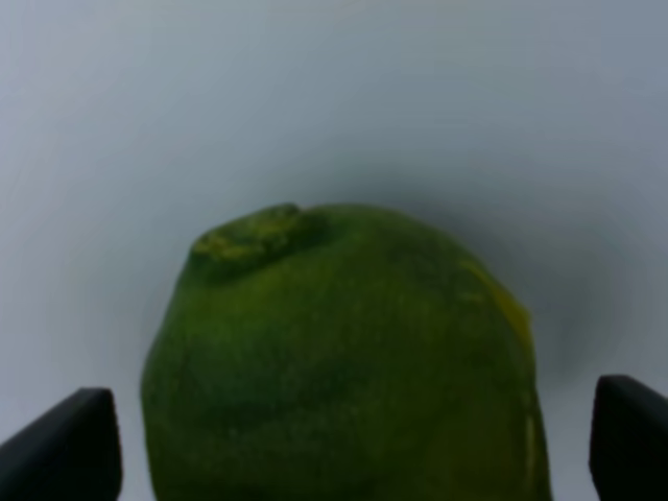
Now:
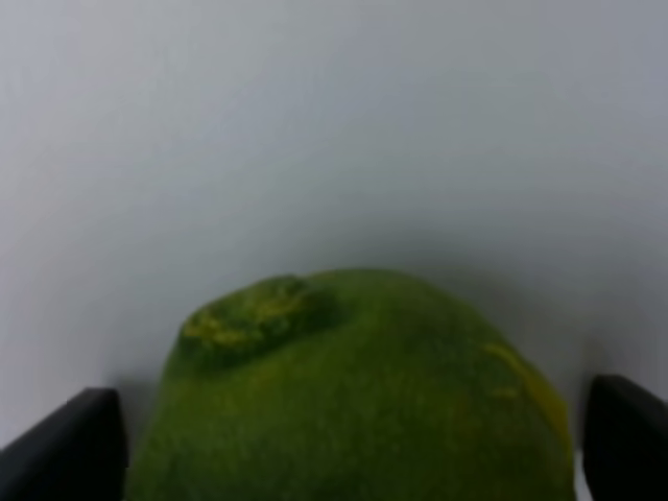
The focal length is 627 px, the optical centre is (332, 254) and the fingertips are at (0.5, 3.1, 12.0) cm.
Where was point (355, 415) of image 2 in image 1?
[344, 310]
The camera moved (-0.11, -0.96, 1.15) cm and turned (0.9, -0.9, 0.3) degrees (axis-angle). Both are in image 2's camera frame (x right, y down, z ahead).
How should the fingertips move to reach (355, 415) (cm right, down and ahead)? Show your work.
In image 1: (344, 310)
Lens distortion: small
Without the rotation = (344, 310) rotated by (-0.9, 0.9, -0.3) degrees = (354, 320)
Parallax in y = 320 - 415 = -95 px
Pixels from centre = 320 - 254 = 66 px
Depth = (focal length * move down - pixels from centre * move ahead) / parallax = (627 * (-0.96) - 66 * 1.15) / (-95) = (-601.92 - 75.9) / (-95) = -677.82 / (-95) = 7.1 cm
Right of the camera = (x - centre x) * depth / focal length = (355 - 332) * 7.1 / 627 = 0.3 cm
Down from the camera = (y - centre y) * depth / focal length = (415 - 254) * 7.1 / 627 = 1.8 cm
From the fingertips = (right, down, depth) - fingertips = (0.3, 1.8, 7.1) - (0.5, 3.1, 12.0) = (-0.2, -1.3, -4.9) cm
Between the fingers? no
